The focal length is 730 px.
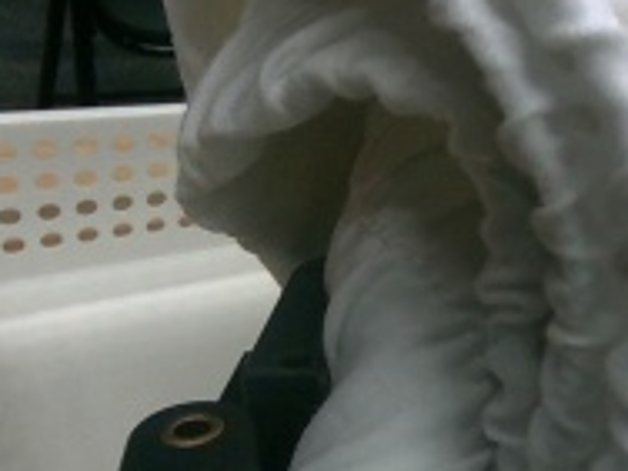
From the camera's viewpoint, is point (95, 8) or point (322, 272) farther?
point (95, 8)

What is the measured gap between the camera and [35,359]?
316 mm

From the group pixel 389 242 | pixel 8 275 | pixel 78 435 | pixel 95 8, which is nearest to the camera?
pixel 389 242

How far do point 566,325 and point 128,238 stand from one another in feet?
1.022

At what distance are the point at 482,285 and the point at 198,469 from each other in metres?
0.032

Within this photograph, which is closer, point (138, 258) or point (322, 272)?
point (322, 272)

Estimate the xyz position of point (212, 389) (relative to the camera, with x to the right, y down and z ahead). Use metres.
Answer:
(-0.043, 0.067, 0.319)

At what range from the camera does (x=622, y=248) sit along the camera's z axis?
0.054 m

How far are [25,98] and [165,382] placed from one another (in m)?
1.212

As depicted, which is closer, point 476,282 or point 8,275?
point 476,282

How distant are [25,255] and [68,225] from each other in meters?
0.022

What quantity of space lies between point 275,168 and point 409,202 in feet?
0.070

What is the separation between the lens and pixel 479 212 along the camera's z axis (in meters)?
0.075

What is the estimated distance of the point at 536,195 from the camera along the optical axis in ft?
0.200

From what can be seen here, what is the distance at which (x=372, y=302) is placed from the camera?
79 millimetres

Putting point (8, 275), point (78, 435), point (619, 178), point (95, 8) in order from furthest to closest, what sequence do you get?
point (95, 8) → point (8, 275) → point (78, 435) → point (619, 178)

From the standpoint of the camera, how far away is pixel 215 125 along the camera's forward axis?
0.083 meters

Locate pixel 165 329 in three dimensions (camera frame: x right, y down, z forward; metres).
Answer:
(-0.066, 0.043, 0.340)

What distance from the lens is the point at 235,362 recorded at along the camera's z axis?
13.06 inches

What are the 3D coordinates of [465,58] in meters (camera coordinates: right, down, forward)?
(0.013, -0.015, 0.063)

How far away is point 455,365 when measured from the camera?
70mm

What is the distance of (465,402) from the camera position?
0.068 metres
